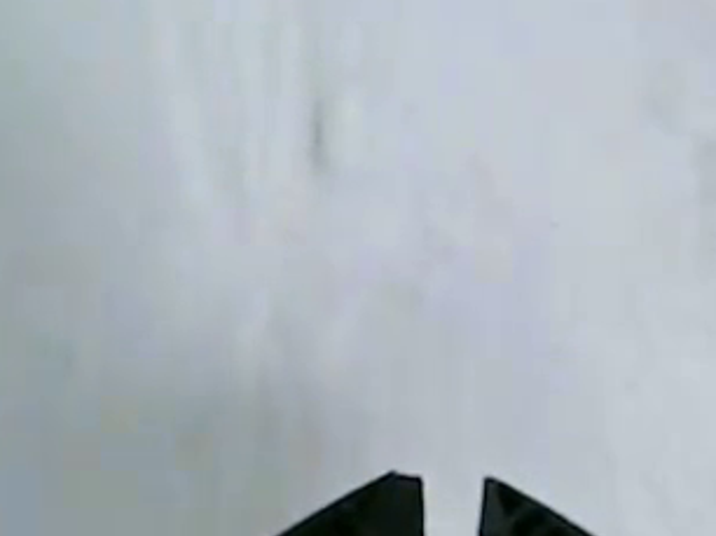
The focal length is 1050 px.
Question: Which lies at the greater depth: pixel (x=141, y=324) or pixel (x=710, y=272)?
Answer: pixel (x=141, y=324)

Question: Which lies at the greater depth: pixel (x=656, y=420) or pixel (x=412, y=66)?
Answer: pixel (x=412, y=66)

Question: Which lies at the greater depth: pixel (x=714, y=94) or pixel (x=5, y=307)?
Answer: pixel (x=5, y=307)

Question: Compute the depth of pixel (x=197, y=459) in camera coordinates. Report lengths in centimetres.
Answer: 20.0

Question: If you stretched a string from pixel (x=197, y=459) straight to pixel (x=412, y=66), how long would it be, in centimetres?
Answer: 8.4

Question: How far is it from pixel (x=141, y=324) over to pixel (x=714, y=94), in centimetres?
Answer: 11.5

